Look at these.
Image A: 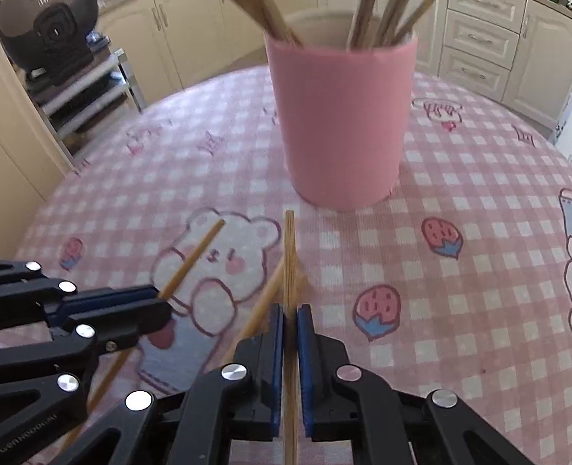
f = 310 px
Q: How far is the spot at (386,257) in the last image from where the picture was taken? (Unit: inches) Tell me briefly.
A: Roughly 6.9 inches.
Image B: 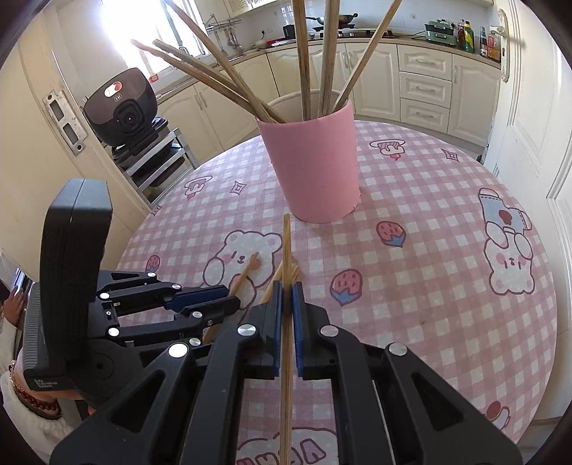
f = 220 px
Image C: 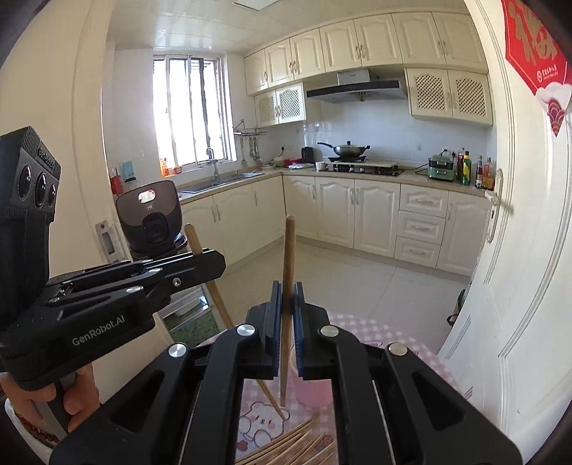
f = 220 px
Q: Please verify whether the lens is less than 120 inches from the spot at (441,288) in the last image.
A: Yep
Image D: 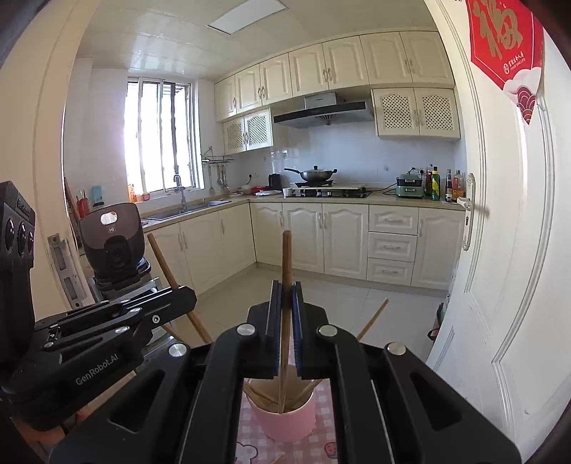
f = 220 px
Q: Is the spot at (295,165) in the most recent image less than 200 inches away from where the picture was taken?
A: Yep
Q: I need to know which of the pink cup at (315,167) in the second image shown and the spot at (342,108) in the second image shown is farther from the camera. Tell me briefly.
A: The pink cup at (315,167) in the second image shown is more distant.
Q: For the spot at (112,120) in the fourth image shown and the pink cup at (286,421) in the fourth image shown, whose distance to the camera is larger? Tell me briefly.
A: The spot at (112,120) in the fourth image shown, it's more distant.
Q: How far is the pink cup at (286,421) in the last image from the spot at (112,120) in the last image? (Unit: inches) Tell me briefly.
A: Just about 90.2 inches.
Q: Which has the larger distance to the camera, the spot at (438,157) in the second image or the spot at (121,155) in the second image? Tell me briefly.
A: The spot at (121,155) in the second image, by depth.
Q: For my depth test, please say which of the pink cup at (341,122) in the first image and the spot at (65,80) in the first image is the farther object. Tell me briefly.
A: The spot at (65,80) in the first image, it's more distant.
